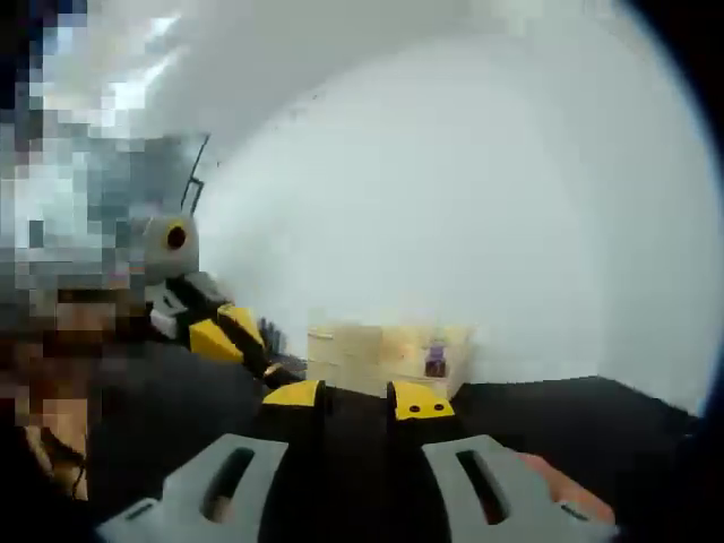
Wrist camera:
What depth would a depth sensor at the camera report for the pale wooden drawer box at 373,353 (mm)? around 565 mm
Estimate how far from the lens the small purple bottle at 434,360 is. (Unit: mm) around 423 mm
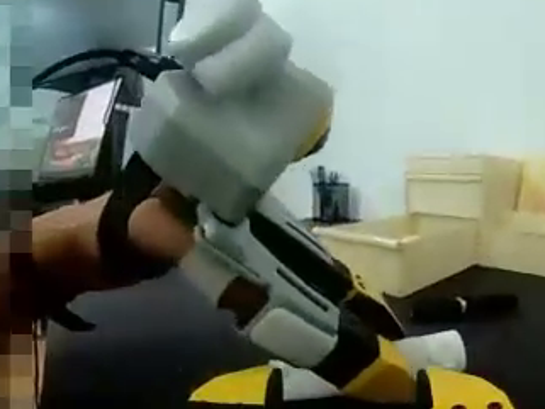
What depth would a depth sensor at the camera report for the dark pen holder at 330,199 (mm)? around 889 mm
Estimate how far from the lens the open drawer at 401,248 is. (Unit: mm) around 318 mm
